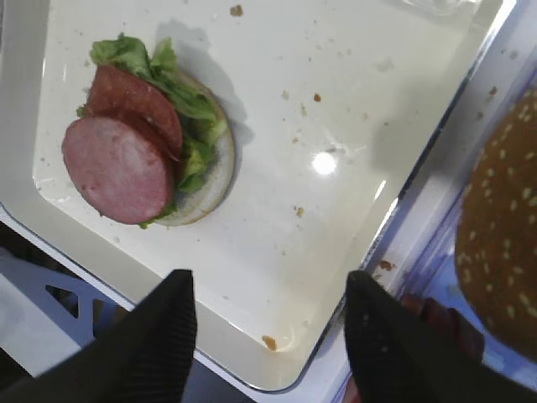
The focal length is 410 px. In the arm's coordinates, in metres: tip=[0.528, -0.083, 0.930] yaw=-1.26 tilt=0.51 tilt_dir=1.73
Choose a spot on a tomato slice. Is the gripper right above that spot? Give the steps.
Tomato slice: at (134, 101)
Where the gripper would land: (370, 201)
Offset right in the picture ≈ -0.106 m
Offset up in the picture ≈ 0.048 m
Picture right, in the arm's axes = (cos(yaw), sin(yaw)) = (cos(-1.26), sin(-1.26)) = (0.306, -0.952)
Picture up, in the arm's axes = (-sin(yaw), cos(yaw)) = (0.952, 0.306)
Move = offset right · picture right + offset up · picture up = -0.106 · (0.306, -0.952) + 0.048 · (0.952, 0.306) = (0.013, 0.116) m
Goal = tip + move = (0.528, -0.083) + (0.013, 0.116) = (0.541, 0.033) m
Distance to move = √(0.013² + 0.116²) = 0.117 m
Lined up (within 0.02 m)? 0.117 ≥ 0.02, so no
